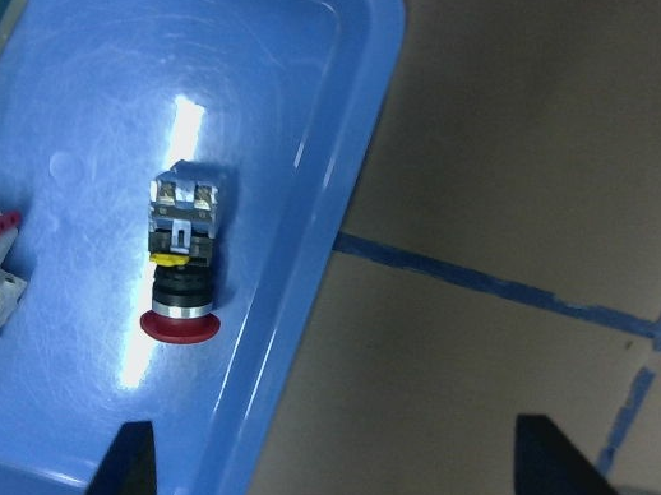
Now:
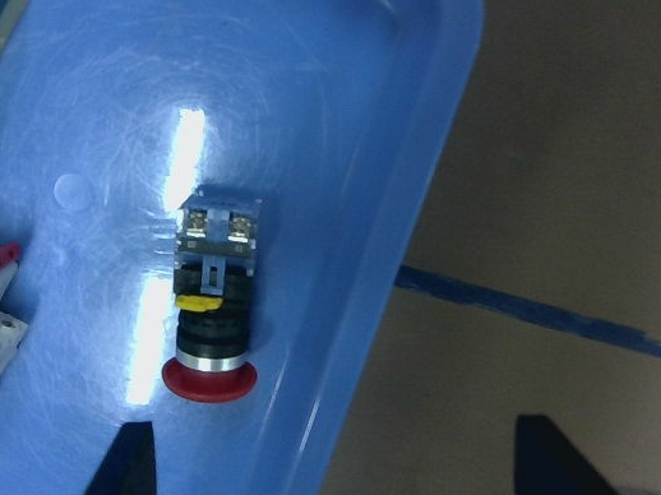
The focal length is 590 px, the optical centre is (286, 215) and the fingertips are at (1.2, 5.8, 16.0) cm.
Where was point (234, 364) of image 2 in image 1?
[200, 312]
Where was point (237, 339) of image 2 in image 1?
[203, 292]
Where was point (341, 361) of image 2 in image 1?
[290, 312]
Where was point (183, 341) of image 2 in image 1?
[157, 293]
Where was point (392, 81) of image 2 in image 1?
[334, 75]
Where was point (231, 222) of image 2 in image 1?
[196, 192]
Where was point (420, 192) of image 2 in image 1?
[353, 171]
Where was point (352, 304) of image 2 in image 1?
[300, 264]
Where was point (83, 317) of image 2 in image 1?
[74, 275]
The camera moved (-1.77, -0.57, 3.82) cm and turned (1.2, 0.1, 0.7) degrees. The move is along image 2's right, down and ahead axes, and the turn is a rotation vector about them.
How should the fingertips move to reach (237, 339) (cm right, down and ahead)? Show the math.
Same point in image 1: (203, 292)
Lens distortion: small
Corrected for the turn = (203, 292) rotated by (-1.2, -0.1, -0.7) degrees = (203, 306)
Disparity in x = 203 - 237 = -34 px
Pixels from centre = 203 - 286 = -83 px
Depth = (focal length * move right - pixels from centre * move ahead) / disparity = (590 * (-1.77) - (-83) * 3.82) / (-34) = (-1044.3 - (-317.06)) / (-34) = -727.24 / (-34) = 21.4 cm
Right of the camera = (x - centre x) * depth / focal length = (237 - 286) * 21.4 / 590 = -1.8 cm
Down from the camera = (y - centre y) * depth / focal length = (339 - 215) * 21.4 / 590 = 4.5 cm
From the fingertips = (right, down, depth) - fingertips = (-1.8, 4.5, 21.4) - (1.2, 5.8, 16.0) = (-3.0, -1.3, 5.4) cm
Is that point where the fingertips would close? no
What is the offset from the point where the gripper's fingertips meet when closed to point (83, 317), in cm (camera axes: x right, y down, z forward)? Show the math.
Same point in image 1: (74, 275)
Lens distortion: small
Corrected for the turn = (74, 275) rotated by (-1.2, -0.1, -0.7) degrees = (73, 290)
Disparity in y = 290 - 317 = -27 px
Pixels from centre = 290 - 215 = 75 px
Depth = (focal length * move down - pixels from centre * move ahead) / disparity = (590 * (-0.57) - 75 * 3.82) / (-27) = (-336.3 - 286.5) / (-27) = -622.8 / (-27) = 23.1 cm
Right of the camera = (x - centre x) * depth / focal length = (83 - 286) * 23.1 / 590 = -7.9 cm
Down from the camera = (y - centre y) * depth / focal length = (317 - 215) * 23.1 / 590 = 4.0 cm
From the fingertips = (right, down, depth) - fingertips = (-7.9, 4.0, 23.1) - (1.2, 5.8, 16.0) = (-9.1, -1.8, 7.1) cm
Is that point where the fingertips would close? no
